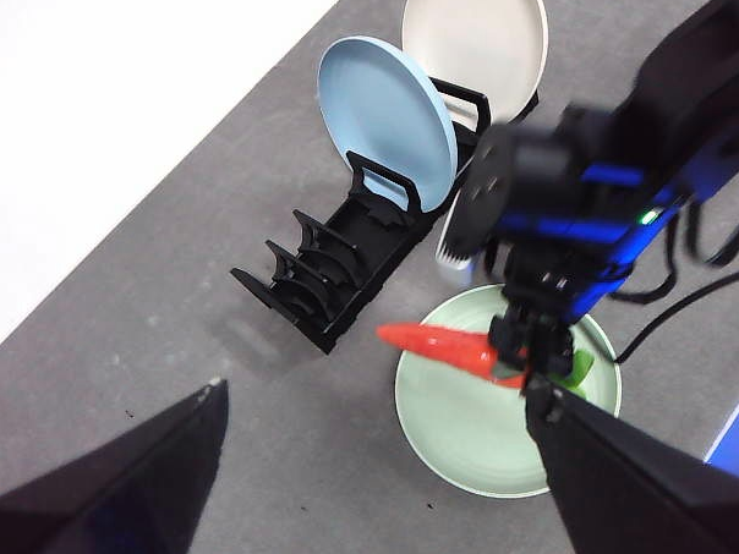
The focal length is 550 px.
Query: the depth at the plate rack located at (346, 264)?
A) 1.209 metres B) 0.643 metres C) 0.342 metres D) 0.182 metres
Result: B
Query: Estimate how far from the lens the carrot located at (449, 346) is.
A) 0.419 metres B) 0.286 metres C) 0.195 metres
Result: A
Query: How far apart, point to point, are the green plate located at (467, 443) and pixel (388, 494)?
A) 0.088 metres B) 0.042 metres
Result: A
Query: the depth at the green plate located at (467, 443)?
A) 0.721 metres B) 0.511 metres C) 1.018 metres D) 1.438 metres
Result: B
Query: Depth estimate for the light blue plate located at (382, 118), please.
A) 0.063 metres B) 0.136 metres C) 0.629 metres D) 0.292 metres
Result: C
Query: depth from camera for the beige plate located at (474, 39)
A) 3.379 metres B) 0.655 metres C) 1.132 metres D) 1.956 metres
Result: B
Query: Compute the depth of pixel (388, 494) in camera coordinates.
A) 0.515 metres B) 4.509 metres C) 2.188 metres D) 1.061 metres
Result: A
